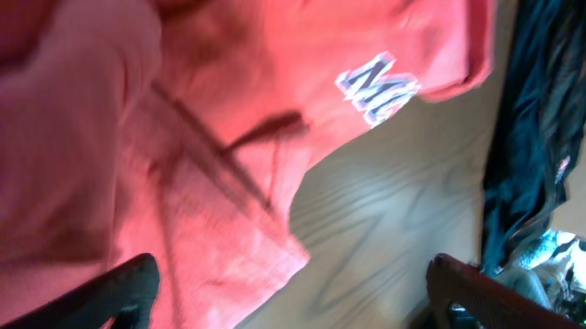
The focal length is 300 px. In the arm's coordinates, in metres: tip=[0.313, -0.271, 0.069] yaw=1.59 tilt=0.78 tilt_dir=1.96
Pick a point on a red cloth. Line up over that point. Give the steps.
Red cloth: pixel (156, 165)
Where the gripper would land: (191, 208)
Gap right in the image ≈ -0.015 m
Gap up in the image ≈ 0.023 m
Image right, in the arm's axes = (cos(yaw), sin(yaw)) = (cos(1.59), sin(1.59)) = (-0.019, 1.000)
Image up, in the arm's axes = (-sin(yaw), cos(yaw)) = (-1.000, -0.019)
Move = gap right × image right + gap up × image up = -0.015 × (-0.019, 1.000) + 0.023 × (-1.000, -0.019) = (-0.023, -0.015) m
Goal = tip + move = (0.313, -0.271) + (-0.023, -0.015) = (0.290, -0.286) m
Length of the move = √((-0.023)² + (-0.015)²) = 0.027 m
Lined up before moving (within 0.02 m)? 0.027 ≥ 0.02, so no
